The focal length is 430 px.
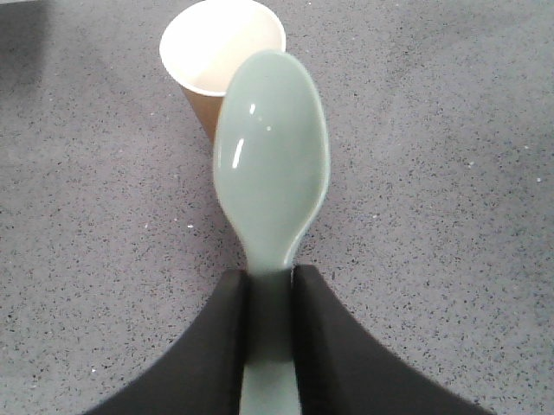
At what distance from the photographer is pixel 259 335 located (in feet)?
0.363

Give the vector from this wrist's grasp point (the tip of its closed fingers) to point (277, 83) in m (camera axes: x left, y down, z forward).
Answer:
(-0.003, -0.067, 0.030)

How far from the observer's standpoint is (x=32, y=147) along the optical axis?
0.436m

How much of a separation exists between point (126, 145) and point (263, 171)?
33.1 cm

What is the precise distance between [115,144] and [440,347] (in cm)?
34.6

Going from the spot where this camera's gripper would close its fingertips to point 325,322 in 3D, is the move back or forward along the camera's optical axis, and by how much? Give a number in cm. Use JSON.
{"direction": "back", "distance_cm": 3.4}

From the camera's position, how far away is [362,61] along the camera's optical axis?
45.6cm

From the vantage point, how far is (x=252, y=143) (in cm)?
13.7

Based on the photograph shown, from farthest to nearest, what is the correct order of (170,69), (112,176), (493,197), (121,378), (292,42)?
(292,42)
(112,176)
(493,197)
(121,378)
(170,69)

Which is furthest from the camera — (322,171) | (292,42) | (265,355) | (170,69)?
(292,42)

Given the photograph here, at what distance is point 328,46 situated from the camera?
1.535 ft

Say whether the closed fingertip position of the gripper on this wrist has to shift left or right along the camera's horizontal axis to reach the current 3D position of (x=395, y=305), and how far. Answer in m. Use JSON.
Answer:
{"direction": "right", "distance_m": 0.103}

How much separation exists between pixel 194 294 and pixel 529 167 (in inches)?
12.56

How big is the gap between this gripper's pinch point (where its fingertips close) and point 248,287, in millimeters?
12

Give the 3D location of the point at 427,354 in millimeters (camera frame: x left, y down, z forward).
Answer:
(-122, 127, 329)

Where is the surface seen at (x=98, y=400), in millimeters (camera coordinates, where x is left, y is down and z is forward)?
(130, 163, 329)

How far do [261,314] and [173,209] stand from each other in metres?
0.296

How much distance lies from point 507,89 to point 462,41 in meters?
0.072

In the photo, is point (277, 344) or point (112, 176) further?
point (112, 176)

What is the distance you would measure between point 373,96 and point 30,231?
35.5 centimetres

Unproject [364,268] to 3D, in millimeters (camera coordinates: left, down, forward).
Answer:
(-82, 67, 361)

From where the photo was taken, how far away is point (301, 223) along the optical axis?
4.93 inches

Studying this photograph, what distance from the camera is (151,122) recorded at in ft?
1.442

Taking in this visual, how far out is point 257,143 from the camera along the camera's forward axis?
13.7 centimetres

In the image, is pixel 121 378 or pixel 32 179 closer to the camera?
pixel 121 378

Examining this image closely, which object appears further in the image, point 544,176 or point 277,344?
point 544,176

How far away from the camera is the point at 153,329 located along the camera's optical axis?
34.9cm
